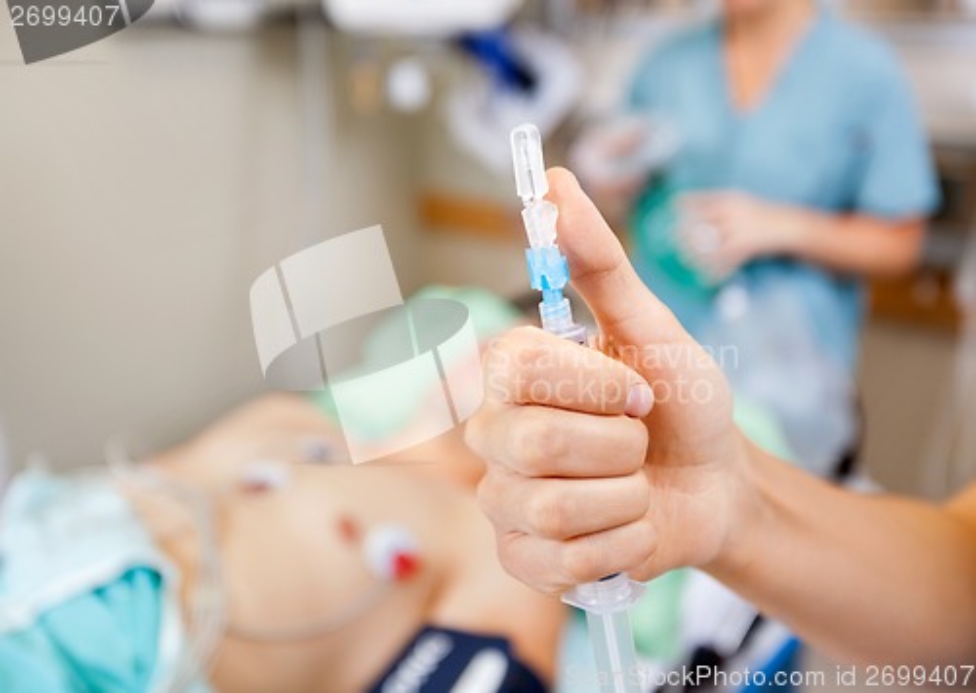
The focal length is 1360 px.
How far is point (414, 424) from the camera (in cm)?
46.1
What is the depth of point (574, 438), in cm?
40.6
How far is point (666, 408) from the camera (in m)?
0.45
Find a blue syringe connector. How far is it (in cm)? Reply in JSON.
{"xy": [551, 287], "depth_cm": 40.3}
